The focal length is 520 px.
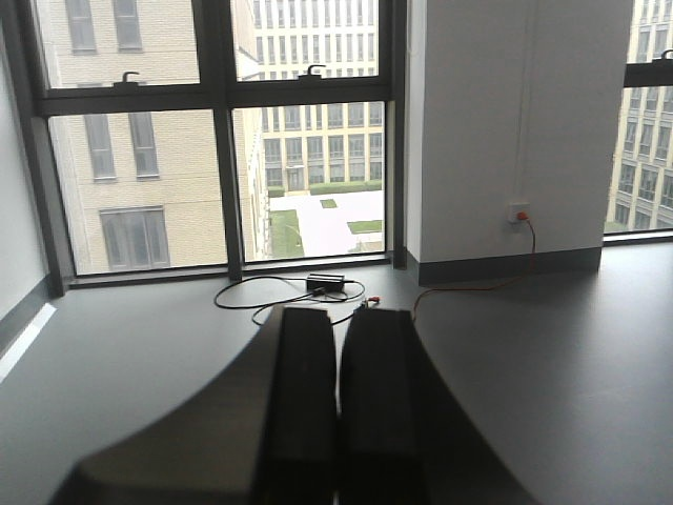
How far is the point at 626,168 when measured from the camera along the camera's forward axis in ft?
8.535

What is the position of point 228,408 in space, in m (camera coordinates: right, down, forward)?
(-0.015, 0.027, 0.079)

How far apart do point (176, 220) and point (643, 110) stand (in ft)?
7.564

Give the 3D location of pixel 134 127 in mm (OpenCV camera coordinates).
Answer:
(-858, -456, 2347)

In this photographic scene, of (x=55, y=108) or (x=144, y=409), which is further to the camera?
(x=55, y=108)

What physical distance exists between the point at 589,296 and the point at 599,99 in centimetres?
82.3

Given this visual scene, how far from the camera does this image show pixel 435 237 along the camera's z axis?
7.436ft

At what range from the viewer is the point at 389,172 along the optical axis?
2.438 meters

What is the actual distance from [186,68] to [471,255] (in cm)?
151.1

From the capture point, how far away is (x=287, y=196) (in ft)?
8.161

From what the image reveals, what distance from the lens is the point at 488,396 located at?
1540 millimetres

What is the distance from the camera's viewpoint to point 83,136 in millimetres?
2341

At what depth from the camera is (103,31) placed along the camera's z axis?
2237 millimetres

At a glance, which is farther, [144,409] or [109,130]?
[109,130]

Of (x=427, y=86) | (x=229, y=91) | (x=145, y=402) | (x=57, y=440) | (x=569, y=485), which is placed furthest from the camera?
(x=229, y=91)

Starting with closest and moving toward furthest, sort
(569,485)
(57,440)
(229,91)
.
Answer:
(569,485) → (57,440) → (229,91)

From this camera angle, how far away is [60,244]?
2.363 m

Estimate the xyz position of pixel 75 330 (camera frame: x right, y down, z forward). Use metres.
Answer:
(-0.976, 0.400, 2.044)

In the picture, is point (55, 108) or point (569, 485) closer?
point (569, 485)

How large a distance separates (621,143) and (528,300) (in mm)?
1029

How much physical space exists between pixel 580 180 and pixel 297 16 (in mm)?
1428

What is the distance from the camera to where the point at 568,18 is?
2.084m

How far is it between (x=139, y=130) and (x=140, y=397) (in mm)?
1246
